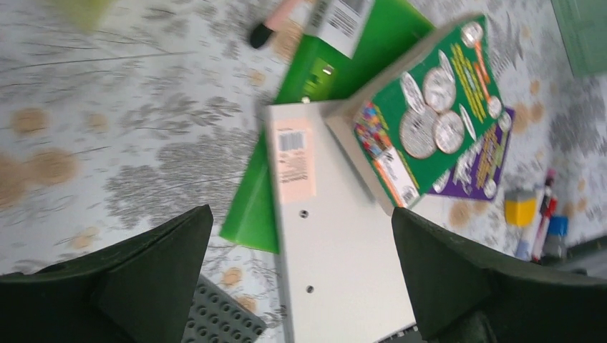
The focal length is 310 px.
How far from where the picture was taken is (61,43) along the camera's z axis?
0.242 metres

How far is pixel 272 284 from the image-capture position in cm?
33.9

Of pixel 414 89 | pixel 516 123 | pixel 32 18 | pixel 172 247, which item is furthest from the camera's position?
pixel 516 123

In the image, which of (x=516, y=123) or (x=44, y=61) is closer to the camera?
(x=44, y=61)

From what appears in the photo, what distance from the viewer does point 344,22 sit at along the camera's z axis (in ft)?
1.033

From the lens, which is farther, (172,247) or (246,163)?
(246,163)

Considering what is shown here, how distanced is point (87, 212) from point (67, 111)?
87 mm

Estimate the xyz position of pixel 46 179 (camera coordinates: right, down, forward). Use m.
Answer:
(-0.212, 0.003, 0.250)

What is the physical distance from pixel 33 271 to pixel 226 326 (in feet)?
0.576

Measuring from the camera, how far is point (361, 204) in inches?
13.69

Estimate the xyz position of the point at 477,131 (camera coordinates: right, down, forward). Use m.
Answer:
(0.199, -0.050, 0.353)

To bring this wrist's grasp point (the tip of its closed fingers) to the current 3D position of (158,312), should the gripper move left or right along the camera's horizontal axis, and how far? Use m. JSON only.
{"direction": "left", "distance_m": 0.044}

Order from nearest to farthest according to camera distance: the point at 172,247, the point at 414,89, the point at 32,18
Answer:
the point at 172,247 < the point at 32,18 < the point at 414,89

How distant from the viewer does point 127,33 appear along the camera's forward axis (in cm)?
25.8

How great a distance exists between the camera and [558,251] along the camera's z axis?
49.1cm

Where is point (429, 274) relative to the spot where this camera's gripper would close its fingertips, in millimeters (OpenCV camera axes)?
(45, 15, -45)

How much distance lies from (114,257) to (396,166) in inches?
10.68

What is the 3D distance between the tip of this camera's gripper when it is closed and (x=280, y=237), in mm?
167

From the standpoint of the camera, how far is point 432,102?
0.319 meters

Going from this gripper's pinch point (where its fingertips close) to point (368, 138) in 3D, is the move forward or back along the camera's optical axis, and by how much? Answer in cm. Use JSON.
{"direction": "forward", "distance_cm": 14.1}

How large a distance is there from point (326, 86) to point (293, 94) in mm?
38

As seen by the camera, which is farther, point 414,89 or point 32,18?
point 414,89

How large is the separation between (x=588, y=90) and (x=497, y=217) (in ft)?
0.908

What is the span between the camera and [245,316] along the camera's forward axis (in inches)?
12.73

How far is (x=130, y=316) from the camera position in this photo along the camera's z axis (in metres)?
0.080

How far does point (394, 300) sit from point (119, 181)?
1.127ft

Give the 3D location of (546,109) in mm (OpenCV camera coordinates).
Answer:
(377, -102, 475)
